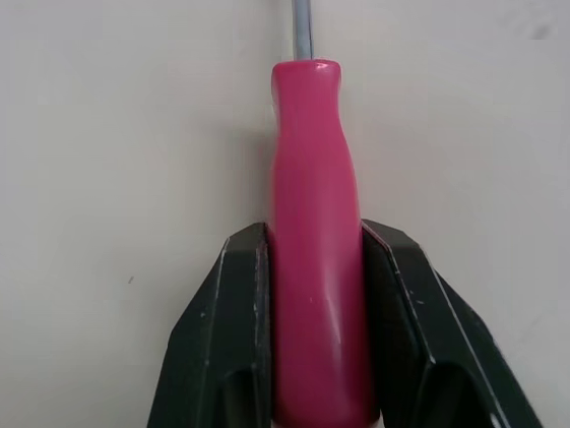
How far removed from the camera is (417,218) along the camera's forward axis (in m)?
0.098

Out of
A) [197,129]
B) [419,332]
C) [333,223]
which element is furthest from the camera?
[197,129]

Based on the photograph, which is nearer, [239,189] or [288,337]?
[288,337]

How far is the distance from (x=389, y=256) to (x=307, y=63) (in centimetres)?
5.0

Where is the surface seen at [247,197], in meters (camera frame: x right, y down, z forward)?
(-0.010, -0.004, 0.104)

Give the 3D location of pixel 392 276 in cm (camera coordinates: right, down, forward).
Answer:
(1.8, 1.1, 6.8)

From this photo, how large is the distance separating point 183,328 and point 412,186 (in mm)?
67

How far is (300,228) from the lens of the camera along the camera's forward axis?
8.0cm

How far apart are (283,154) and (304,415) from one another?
5.3cm

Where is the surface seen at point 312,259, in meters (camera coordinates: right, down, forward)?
(0.005, 0.009, 0.076)

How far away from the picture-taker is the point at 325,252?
0.250 ft

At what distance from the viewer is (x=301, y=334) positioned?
0.071 m

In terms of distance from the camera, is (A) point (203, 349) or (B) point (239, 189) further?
(B) point (239, 189)

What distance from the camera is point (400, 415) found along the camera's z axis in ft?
0.202

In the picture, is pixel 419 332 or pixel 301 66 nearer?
pixel 419 332

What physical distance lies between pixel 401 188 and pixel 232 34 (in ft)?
0.214

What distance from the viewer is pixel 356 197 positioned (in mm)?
87

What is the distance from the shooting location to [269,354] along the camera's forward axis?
0.230 ft

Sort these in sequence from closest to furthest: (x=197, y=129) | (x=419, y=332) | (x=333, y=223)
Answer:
(x=419, y=332)
(x=333, y=223)
(x=197, y=129)

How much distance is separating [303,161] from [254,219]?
23 mm

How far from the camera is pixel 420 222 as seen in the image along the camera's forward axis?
98 millimetres

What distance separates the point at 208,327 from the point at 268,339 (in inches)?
0.54

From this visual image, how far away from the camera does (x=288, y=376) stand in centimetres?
7.0
